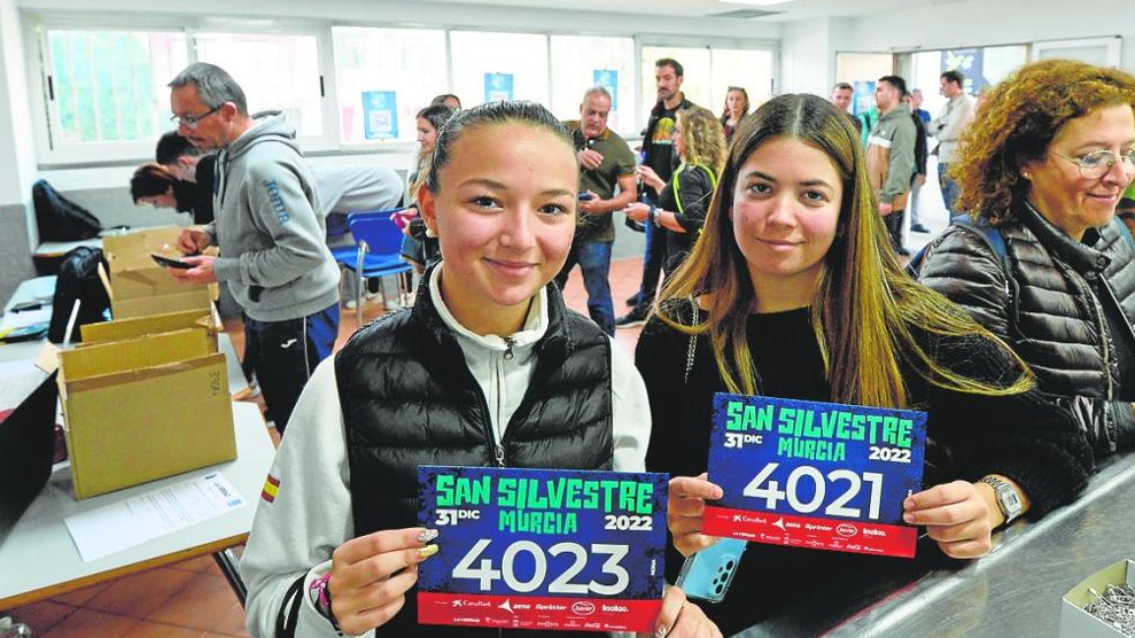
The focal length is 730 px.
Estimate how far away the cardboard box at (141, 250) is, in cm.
322.1
